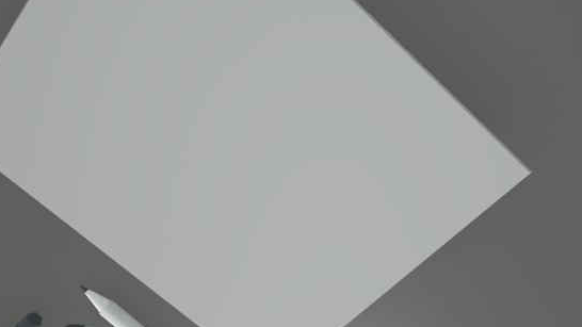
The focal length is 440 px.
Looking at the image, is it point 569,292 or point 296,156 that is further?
point 569,292

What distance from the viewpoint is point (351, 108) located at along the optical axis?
0.150m

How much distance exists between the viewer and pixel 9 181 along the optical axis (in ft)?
0.700

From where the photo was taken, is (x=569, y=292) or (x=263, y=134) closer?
(x=263, y=134)

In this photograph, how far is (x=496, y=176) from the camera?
0.502ft

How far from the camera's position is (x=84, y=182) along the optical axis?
0.167m

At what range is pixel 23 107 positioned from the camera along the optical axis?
0.160 meters

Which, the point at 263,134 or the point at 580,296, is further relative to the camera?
the point at 580,296

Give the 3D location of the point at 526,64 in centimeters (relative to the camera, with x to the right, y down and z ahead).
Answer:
(9.3, -3.9, 17.6)

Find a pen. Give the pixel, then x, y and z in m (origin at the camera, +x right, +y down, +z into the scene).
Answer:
(128, 325), at (-0.084, 0.083, 0.226)

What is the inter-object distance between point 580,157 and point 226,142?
146 mm

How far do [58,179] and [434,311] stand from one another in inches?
7.04

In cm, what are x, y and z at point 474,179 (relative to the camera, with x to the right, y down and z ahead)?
(6.4, 0.6, 15.4)

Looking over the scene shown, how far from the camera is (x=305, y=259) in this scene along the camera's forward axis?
0.170 m

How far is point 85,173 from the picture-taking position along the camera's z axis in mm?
166

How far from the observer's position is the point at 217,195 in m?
0.164

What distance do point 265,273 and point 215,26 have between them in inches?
3.70

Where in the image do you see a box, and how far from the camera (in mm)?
(235, 144), 157 mm

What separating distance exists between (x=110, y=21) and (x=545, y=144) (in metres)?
0.175
